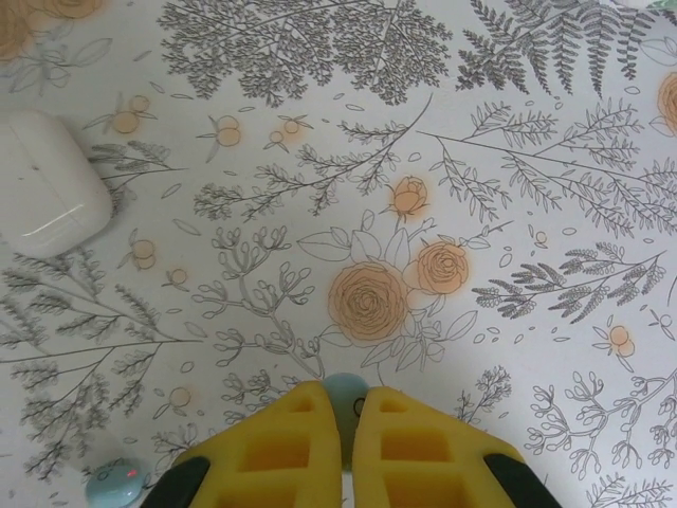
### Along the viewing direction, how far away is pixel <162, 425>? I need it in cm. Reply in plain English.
Along the camera's viewing axis, pixel <162, 425> is 19 centimetres out.

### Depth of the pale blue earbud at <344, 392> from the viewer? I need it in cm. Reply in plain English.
The pale blue earbud at <344, 392> appears at a camera distance of 9 centimetres.

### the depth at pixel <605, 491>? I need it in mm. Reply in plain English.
Pixel <605, 491> lies at roughly 211 millimetres from the camera.

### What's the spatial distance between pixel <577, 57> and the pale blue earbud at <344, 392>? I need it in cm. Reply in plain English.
As the crow flies, pixel <577, 57> to the pale blue earbud at <344, 392> is 23 centimetres.

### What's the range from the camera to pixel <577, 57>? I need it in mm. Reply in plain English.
The estimated depth of pixel <577, 57> from the camera is 225 millimetres.

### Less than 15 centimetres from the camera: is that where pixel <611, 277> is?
No.

